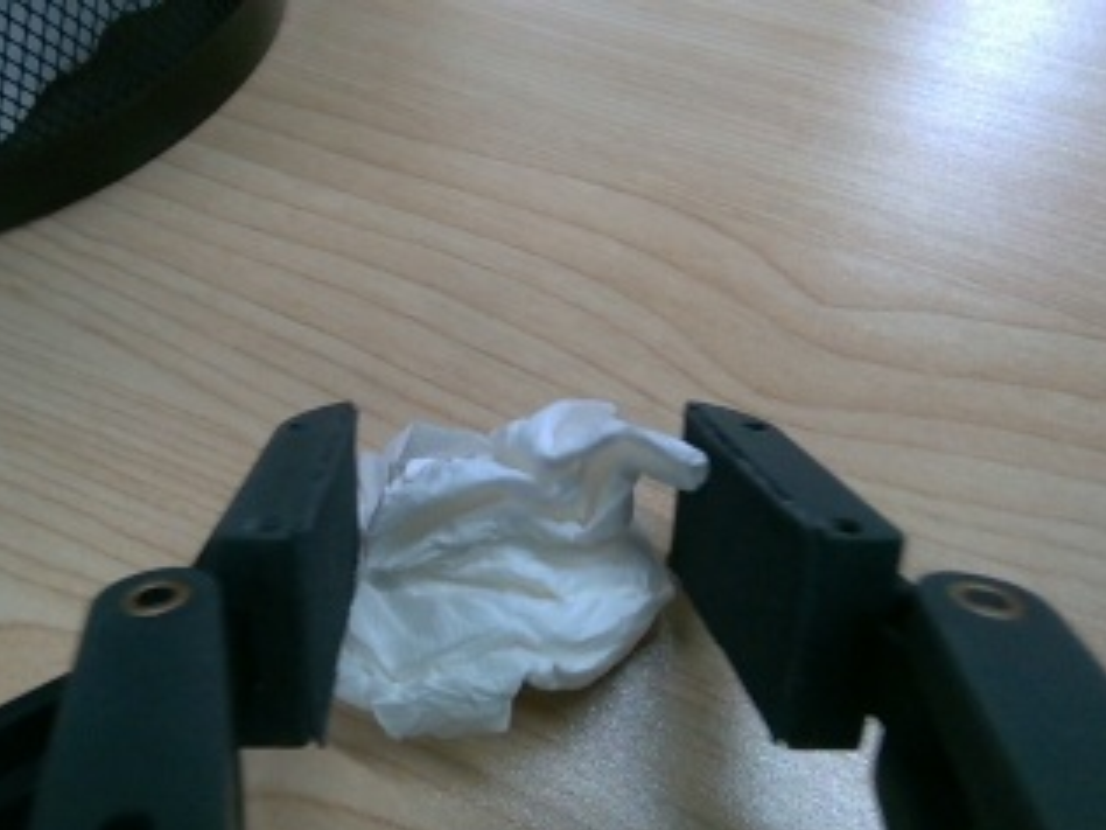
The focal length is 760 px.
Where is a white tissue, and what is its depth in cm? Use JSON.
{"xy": [512, 586], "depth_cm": 8.9}
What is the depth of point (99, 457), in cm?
13.0
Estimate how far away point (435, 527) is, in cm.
9.1
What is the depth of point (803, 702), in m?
0.071
